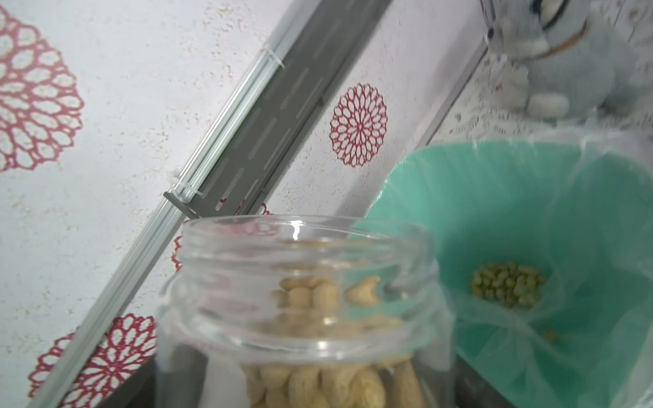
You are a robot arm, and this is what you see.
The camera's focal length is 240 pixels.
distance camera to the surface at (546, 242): 12.4 inches
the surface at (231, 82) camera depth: 14.7 inches
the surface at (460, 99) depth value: 25.6 inches
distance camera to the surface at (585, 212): 9.4 inches
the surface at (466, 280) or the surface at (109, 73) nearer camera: the surface at (109, 73)
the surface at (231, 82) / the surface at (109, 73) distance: 6.1 inches
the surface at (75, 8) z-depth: 10.2 inches
